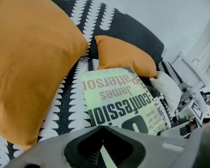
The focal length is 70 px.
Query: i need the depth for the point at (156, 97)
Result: 10.4 inches
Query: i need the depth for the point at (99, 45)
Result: 10.8 inches
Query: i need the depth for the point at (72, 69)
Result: 9.1 inches
